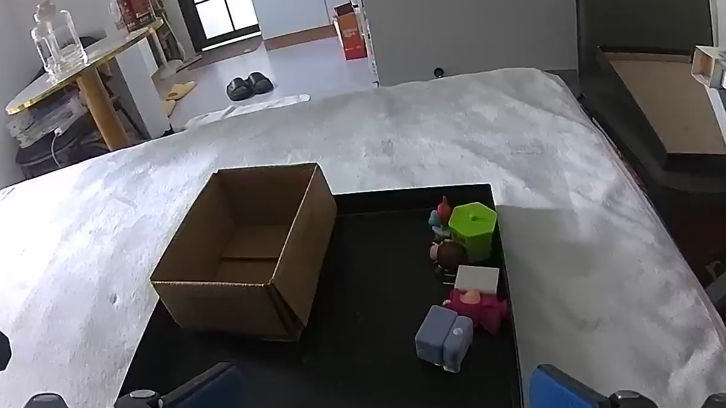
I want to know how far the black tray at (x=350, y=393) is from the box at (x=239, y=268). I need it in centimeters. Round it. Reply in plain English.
The distance from the black tray at (x=350, y=393) to the box at (x=239, y=268) is 23 centimeters.
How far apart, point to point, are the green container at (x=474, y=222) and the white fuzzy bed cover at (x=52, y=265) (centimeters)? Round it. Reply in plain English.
As the crow flies, the green container at (x=474, y=222) to the white fuzzy bed cover at (x=52, y=265) is 75 centimeters.
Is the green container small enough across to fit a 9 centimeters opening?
yes
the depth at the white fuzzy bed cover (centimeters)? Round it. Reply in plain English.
The image puts the white fuzzy bed cover at a depth of 67 centimeters.
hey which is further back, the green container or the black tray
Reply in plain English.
Between the green container and the black tray, the greater distance from the camera belongs to the green container.
